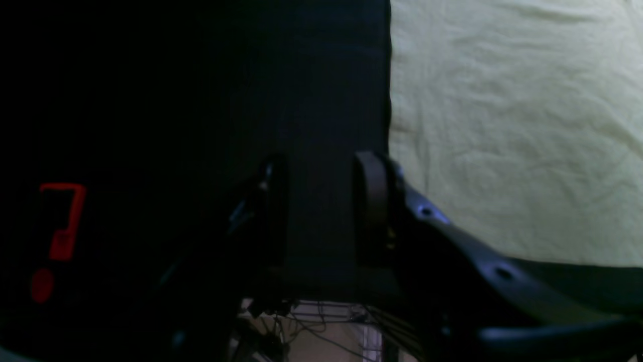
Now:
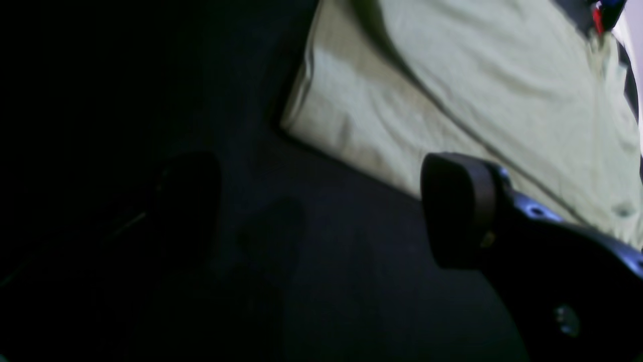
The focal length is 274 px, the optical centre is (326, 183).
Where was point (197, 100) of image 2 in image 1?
[344, 89]
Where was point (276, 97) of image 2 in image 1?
[383, 75]
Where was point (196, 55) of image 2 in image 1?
[336, 67]
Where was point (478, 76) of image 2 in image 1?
[521, 18]
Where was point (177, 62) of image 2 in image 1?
[328, 73]
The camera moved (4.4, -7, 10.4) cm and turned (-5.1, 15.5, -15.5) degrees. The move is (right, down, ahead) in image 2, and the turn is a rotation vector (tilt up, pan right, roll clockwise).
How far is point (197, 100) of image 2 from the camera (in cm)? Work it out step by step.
Same point in image 1: (344, 89)
Lens distortion: small
With the camera's turn undone = (344, 89) rotated by (5.1, -15.5, 15.5) degrees = (299, 59)
Shift in x = 299 - 197 = 102 px
Pixels from centre = 299 - 326 = -27 px
Depth = (focal length * move right - pixels from centre * move ahead) / shift = (274 * 4.4 - (-27) * 10.4) / 102 = (1205.6 - (-280.8)) / 102 = 1486.4 / 102 = 14.6 cm
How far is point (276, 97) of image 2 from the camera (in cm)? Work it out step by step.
Same point in image 1: (383, 75)
Lens distortion: small
With the camera's turn undone = (383, 75) rotated by (5.1, -15.5, 15.5) degrees = (340, 60)
Shift in x = 340 - 276 = 64 px
Pixels from centre = 340 - 326 = 14 px
Depth = (focal length * move right - pixels from centre * move ahead) / shift = (274 * 4.4 - 14 * 10.4) / 64 = (1205.6 - 145.6) / 64 = 1060 / 64 = 16.6 cm
